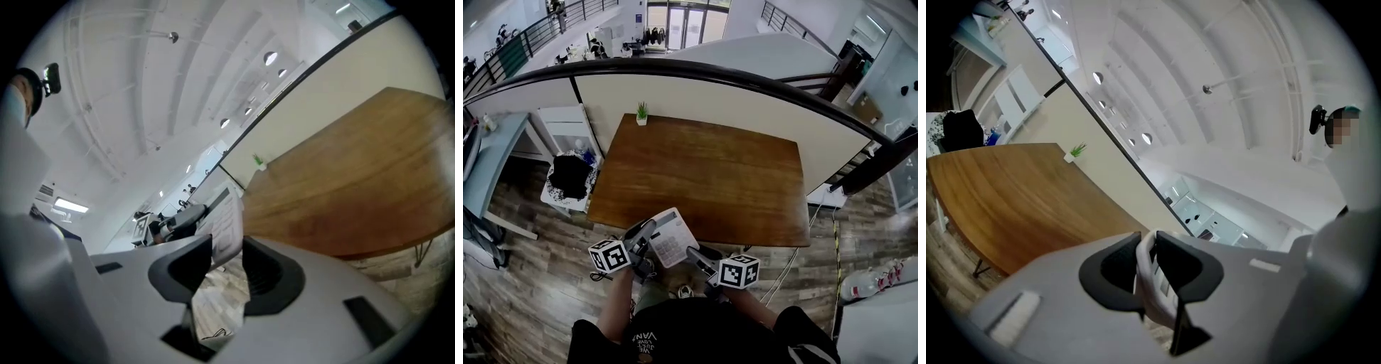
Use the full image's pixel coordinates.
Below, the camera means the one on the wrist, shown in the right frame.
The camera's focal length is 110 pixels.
camera distance: point 1174,145 less than point 1087,167?
=> no
camera distance: point 1163,82 less than point 1118,181?
=> no
camera distance: point 1207,126 less than point 1111,99?
=> yes
how far is it point 1087,167 to point 1111,99
(Unit: metres) Leave out the unit.
=> 6.07
What is the direct line distance between point 1174,145 and point 1207,126, in metres? Leave out the unit.
=> 2.08
What distance separates point 1142,85 from the camera, in metres? Leave out the unit.
=> 3.34
